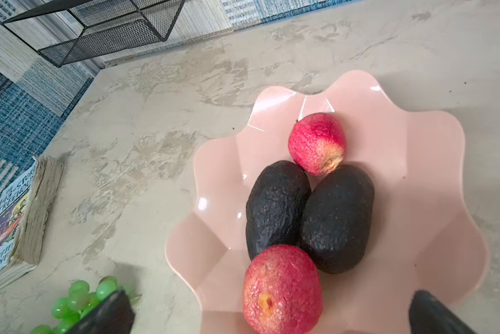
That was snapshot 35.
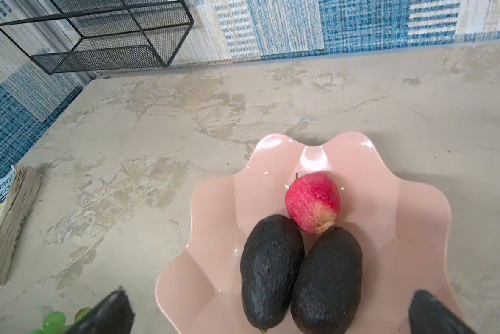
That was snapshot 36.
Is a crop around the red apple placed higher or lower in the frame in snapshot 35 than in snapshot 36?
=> Lower
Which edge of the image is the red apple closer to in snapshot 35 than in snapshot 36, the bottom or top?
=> Bottom
